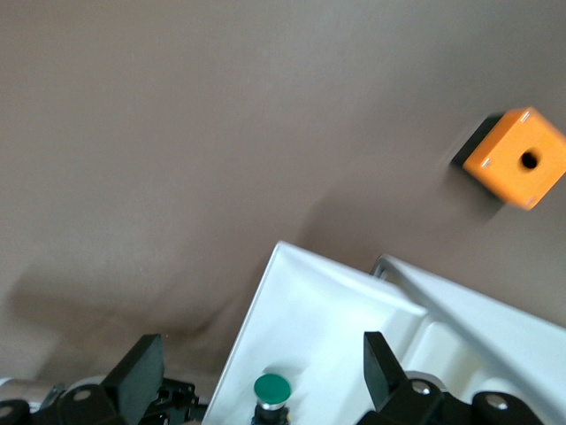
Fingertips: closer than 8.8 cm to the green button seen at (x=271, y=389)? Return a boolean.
False
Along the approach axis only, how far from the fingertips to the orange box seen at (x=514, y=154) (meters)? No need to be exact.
0.19
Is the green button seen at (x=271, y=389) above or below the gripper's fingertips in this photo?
Below
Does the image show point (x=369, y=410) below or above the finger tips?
Below
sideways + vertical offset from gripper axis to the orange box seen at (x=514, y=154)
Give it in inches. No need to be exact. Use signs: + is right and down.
(+10, -4)
